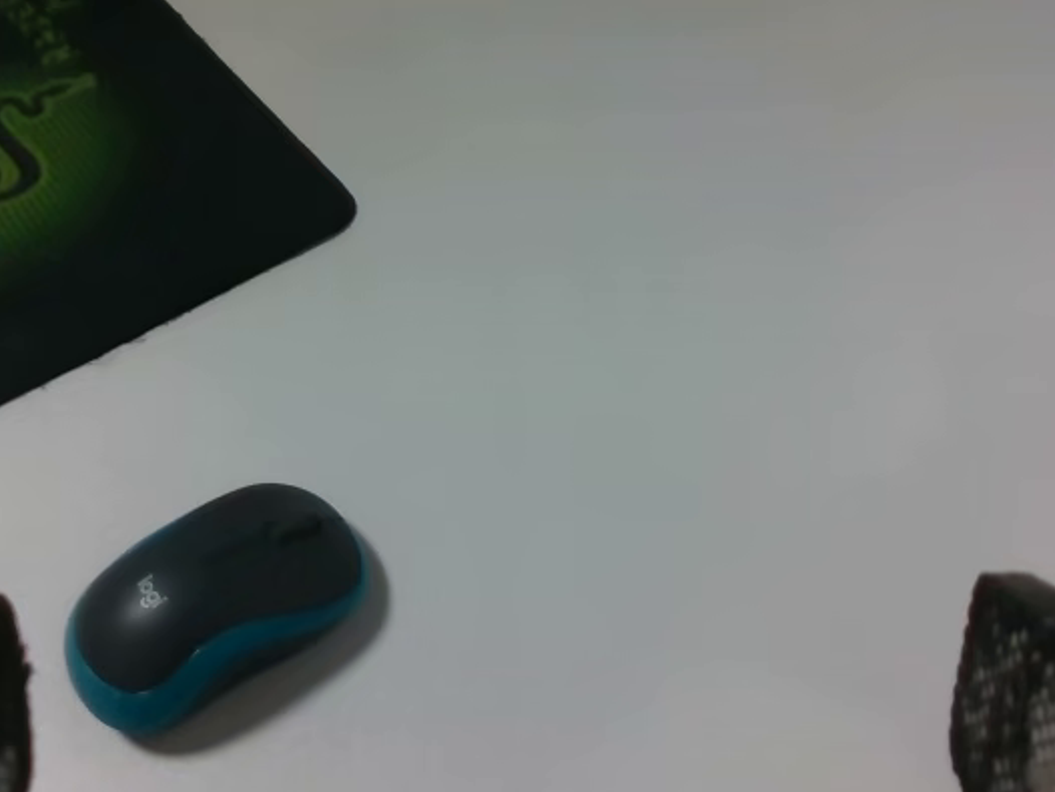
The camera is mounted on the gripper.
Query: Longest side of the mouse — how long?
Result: 97 mm
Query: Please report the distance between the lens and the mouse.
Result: 372 mm
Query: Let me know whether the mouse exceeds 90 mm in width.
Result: No
